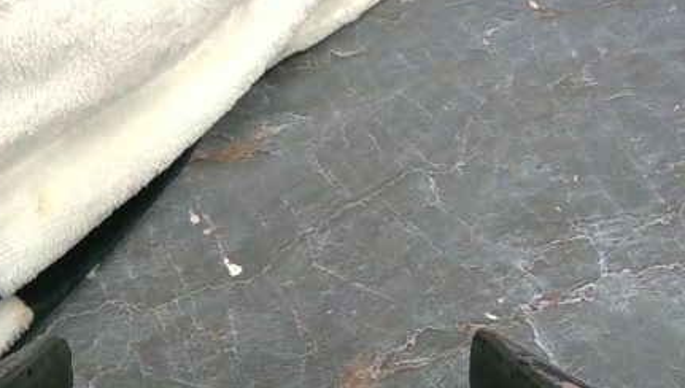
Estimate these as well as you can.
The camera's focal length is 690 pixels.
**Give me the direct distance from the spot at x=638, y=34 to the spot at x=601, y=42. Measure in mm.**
17 mm

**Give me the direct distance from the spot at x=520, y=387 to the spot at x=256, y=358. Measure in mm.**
107 mm

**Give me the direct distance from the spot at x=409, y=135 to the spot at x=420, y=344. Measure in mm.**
84 mm

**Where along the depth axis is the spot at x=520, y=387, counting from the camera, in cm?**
12.0 cm

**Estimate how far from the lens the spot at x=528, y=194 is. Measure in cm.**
25.2 cm

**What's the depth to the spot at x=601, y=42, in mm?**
300 mm

